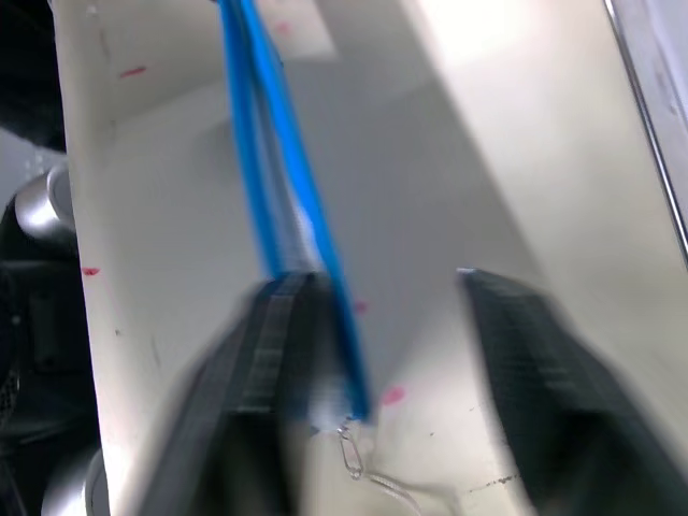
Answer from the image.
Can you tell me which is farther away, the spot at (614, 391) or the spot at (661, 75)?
It's the spot at (661, 75).
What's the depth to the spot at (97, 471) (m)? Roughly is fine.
It's roughly 0.28 meters from the lens.
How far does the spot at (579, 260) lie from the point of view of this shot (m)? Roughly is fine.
Roughly 0.16 meters.
